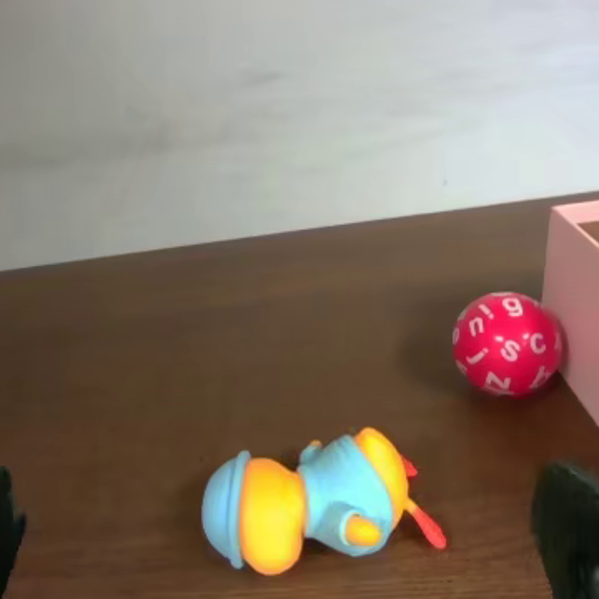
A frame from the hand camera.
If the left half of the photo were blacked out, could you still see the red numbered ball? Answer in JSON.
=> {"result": "yes"}
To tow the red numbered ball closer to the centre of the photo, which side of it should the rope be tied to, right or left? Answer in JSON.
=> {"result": "left"}
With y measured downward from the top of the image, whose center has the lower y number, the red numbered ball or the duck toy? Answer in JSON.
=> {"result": "the red numbered ball"}
